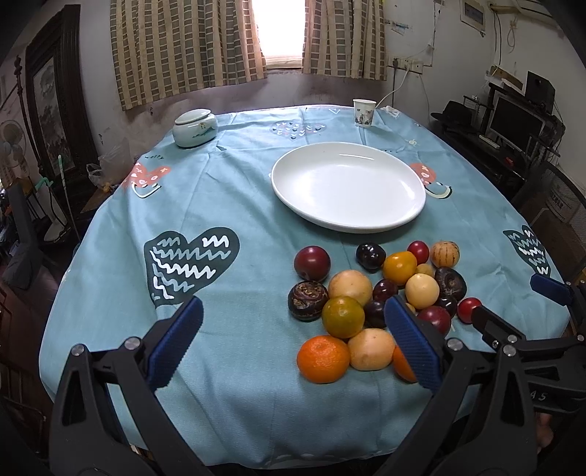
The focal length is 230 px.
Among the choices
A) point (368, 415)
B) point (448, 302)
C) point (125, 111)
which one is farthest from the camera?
point (125, 111)

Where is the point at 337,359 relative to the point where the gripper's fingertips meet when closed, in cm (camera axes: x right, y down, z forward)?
(3.6, 6.8, 2.8)

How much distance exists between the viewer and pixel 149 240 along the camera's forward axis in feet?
0.94

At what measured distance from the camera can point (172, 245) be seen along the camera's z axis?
292mm

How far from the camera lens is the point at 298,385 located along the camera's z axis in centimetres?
16.3

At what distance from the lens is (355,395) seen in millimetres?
151

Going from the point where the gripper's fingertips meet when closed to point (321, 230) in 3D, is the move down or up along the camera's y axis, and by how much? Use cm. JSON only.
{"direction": "up", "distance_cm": 3.8}

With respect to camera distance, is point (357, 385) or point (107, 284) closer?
point (357, 385)

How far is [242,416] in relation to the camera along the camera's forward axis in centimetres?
13.7

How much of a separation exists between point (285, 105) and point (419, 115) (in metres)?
0.88

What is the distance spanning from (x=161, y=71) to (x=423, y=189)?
134.6 cm

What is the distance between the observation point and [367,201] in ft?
1.12

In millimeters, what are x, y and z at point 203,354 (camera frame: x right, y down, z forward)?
(-87, 119, 182)

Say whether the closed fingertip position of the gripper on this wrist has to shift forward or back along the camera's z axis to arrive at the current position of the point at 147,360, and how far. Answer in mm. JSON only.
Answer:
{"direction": "back", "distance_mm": 72}

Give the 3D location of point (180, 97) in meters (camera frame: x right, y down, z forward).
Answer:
(-0.652, -0.782, 1.012)

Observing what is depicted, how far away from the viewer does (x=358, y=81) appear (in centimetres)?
104.3

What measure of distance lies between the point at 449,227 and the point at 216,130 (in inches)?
24.23

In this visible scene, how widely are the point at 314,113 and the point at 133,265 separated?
69.2 centimetres

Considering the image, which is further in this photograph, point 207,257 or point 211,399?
point 207,257

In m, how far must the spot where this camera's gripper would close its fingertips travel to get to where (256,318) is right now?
0.11

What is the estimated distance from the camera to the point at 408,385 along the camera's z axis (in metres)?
0.15

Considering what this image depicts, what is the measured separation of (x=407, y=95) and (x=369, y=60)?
0.40 meters

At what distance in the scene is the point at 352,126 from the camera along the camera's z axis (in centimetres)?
60.1

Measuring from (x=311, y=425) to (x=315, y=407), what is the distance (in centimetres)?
1.7

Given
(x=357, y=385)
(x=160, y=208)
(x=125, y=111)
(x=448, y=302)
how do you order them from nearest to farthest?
1. (x=357, y=385)
2. (x=448, y=302)
3. (x=160, y=208)
4. (x=125, y=111)

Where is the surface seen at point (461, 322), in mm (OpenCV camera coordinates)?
(192, 103, 188)

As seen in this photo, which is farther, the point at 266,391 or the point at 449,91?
the point at 449,91
